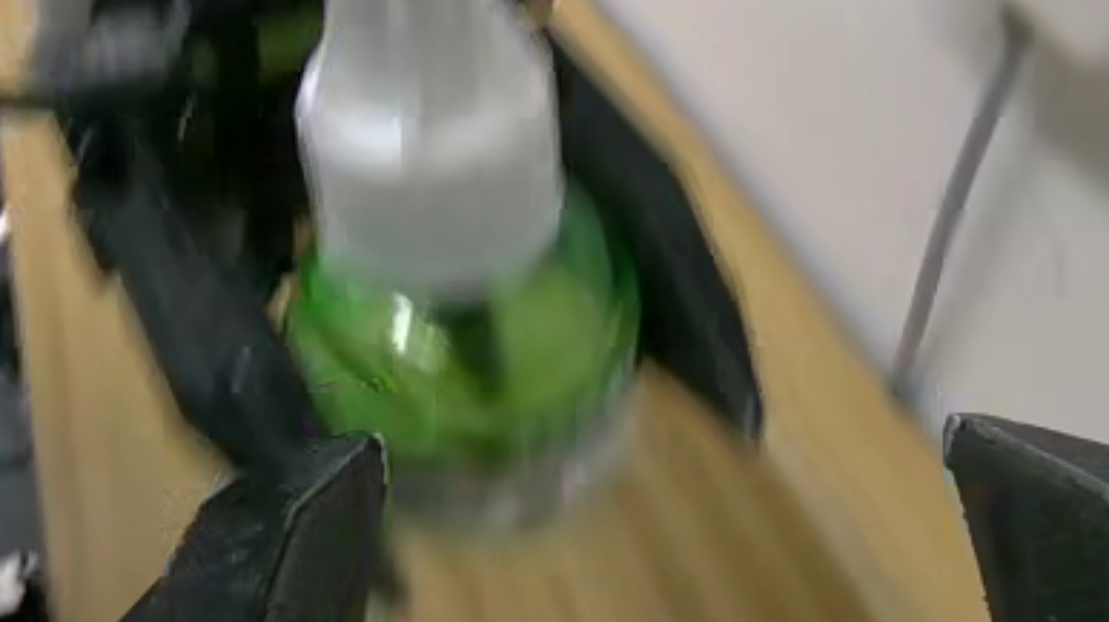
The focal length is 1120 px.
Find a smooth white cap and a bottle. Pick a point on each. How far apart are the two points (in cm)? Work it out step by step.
Smooth white cap: pixel (425, 110), depth ~ 10.1 cm
Bottle: pixel (465, 302), depth ~ 12.3 cm
Offset across the image ~ 1.7 cm
Depth offset = 12.3 - 10.1 = 2.2 cm
Straight-line distance = sqrt(offset across the image**2 + depth offset**2) = sqrt(1.7**2 + 2.2**2) = 2.8 cm
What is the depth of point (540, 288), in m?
0.13
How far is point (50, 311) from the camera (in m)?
0.43
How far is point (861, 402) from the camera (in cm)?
40.3
